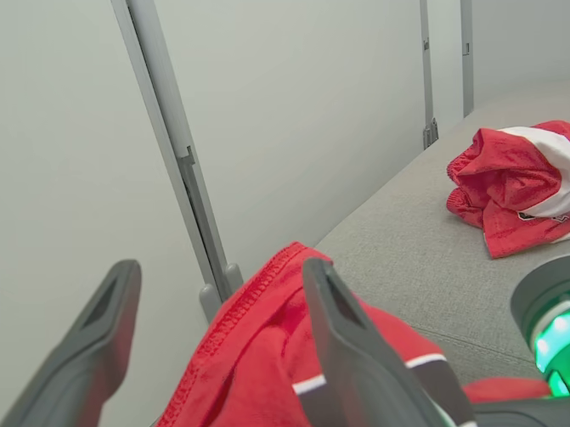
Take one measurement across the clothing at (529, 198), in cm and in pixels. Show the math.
Actual size ≈ 13.1 cm
Endpoints: (522, 127), (535, 245)
Apparent size = √((535 − 522)² + (245 − 127)²) = 119 px
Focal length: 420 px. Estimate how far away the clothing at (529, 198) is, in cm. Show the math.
Depth = focal length × actual size ÷ apparent size = 420 × 13.1 ÷ 119 = 46.2 cm
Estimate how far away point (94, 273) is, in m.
0.63
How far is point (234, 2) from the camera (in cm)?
76.2
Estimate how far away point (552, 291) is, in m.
0.14
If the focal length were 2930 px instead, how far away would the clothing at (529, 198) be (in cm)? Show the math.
Depth = focal length × actual size ÷ apparent size = 2930 × 13.1 ÷ 119 = 322.5 cm
